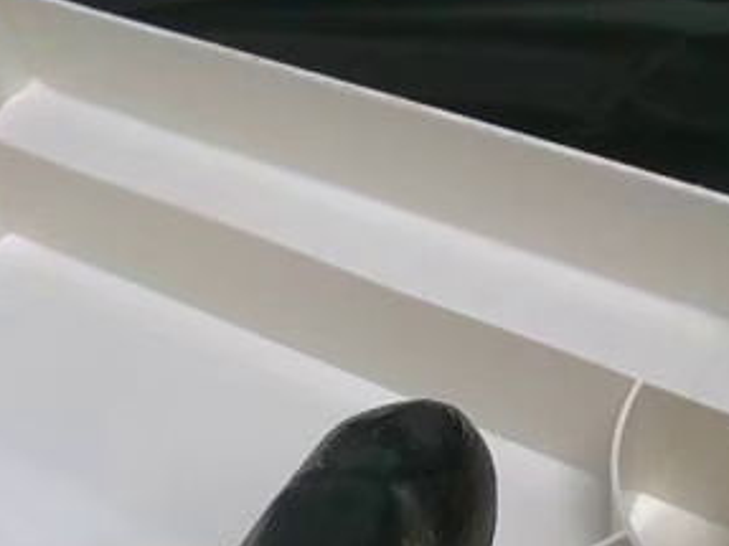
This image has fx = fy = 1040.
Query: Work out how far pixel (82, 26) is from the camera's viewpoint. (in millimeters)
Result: The camera is separated from pixel (82, 26) by 309 mm.
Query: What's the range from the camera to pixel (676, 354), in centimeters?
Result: Measured from the camera, pixel (676, 354) is 22.4 cm away.
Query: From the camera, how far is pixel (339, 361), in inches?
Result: The range from the camera to pixel (339, 361) is 9.5 in.
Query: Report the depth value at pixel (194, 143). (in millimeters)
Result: The range from the camera to pixel (194, 143) is 311 mm.
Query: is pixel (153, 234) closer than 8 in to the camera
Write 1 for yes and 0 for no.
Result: 0
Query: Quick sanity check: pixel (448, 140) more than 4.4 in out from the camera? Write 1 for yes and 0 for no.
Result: 1
